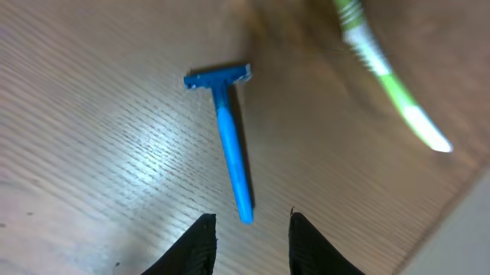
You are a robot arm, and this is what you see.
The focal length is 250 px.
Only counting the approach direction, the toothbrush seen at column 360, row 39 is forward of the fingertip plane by 0.104 m.
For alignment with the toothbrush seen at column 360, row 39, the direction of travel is right.
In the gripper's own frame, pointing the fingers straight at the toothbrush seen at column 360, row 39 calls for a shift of 0.075 m right and 0.059 m up.
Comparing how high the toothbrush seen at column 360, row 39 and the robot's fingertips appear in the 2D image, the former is higher.
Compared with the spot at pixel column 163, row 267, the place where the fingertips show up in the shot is higher.
